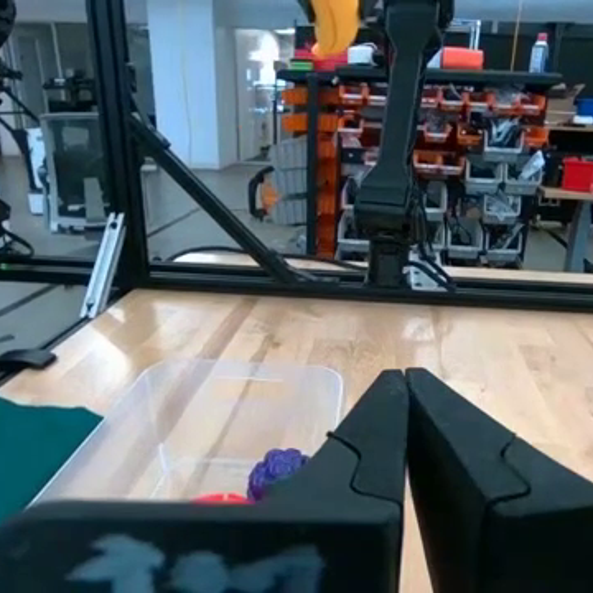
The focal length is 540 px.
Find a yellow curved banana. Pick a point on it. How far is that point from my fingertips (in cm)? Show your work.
Where the fingertips would meet: pixel (402, 390), depth ≈ 10.9 cm
Yellow curved banana: pixel (326, 25), depth ≈ 37.8 cm
Ahead = object depth − fingertip depth = 37.8 − 10.9 = 26.9 cm
Right of the fingertips ≈ -2.8 cm
Down from the fingertips ≈ -21.3 cm
Distance = √(ahead² + right² + down²) = √(26.9² + (-2.8)² + (-21.3)²) = 34.4 cm
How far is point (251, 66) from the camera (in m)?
4.894
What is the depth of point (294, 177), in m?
2.766
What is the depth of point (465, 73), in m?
2.078
